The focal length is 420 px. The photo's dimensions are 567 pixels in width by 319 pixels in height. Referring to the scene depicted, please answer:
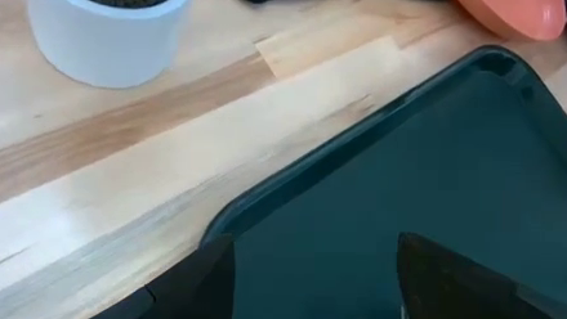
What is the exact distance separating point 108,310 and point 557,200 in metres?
0.494

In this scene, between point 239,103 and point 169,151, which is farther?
point 239,103

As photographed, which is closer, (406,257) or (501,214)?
(406,257)

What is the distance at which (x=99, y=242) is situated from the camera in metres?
0.244

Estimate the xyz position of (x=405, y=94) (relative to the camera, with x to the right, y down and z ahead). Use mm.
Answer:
(108, -57, 374)

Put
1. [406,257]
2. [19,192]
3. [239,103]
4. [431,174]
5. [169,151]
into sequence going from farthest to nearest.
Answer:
[431,174], [239,103], [169,151], [19,192], [406,257]

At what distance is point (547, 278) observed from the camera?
392mm

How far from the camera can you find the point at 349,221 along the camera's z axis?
12.63 inches

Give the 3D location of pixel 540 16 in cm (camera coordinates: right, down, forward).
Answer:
(32.9, -18.3, 54.3)

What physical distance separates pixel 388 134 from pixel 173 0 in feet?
0.707

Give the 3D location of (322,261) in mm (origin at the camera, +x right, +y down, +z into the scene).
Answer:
(28, 74, 299)

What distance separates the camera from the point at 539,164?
0.452 metres

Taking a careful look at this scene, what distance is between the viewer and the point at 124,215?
25.5cm

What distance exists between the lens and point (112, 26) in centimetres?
22.5

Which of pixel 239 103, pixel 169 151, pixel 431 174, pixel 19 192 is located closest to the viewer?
pixel 19 192

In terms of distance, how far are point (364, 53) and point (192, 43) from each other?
0.167 m

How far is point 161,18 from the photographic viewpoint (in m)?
0.235

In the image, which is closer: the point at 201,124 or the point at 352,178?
the point at 201,124

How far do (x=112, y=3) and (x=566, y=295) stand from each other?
0.454 meters

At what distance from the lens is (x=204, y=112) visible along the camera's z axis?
306 millimetres

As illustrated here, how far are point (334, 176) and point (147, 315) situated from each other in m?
0.275

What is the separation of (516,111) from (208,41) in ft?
1.144

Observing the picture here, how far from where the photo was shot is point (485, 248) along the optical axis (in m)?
0.372
